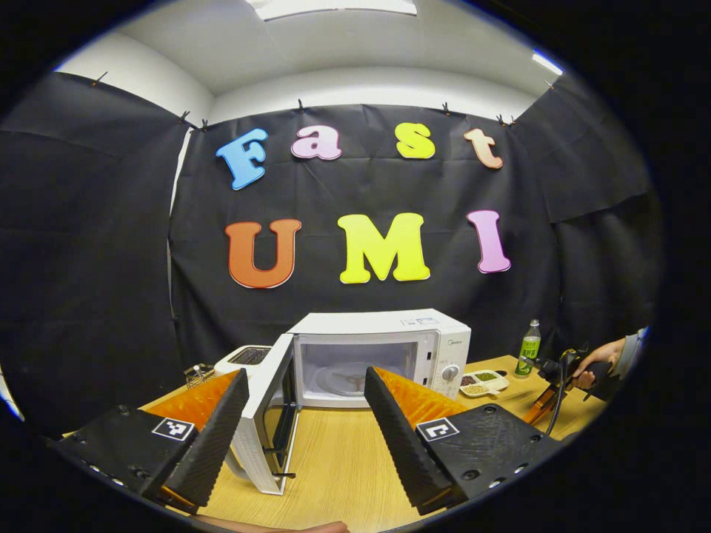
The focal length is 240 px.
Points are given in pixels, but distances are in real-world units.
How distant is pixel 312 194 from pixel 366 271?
1.334 feet

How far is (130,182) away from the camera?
1.760ft

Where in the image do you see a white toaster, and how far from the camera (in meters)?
(246, 357), 0.470 meters

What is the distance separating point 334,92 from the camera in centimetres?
97.3

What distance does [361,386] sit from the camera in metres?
0.553

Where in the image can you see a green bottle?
(529, 349)

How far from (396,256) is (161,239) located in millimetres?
939

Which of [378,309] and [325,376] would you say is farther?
[378,309]

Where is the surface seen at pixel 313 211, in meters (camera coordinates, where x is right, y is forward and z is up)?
(-0.158, 0.889, 0.245)

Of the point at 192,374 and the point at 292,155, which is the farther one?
the point at 292,155

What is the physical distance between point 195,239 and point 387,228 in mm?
776

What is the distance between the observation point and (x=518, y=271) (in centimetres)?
88.1

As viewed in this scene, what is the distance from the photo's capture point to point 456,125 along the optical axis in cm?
95.3

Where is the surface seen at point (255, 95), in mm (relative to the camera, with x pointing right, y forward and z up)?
(-513, 945, 1153)

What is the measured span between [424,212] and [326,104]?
81.5 centimetres

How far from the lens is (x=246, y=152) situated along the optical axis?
2.899 ft

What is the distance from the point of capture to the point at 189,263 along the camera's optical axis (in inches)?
30.65

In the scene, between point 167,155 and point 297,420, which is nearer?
point 297,420

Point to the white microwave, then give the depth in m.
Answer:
(377, 325), 0.538 m

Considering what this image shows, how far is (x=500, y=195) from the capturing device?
35.59 inches
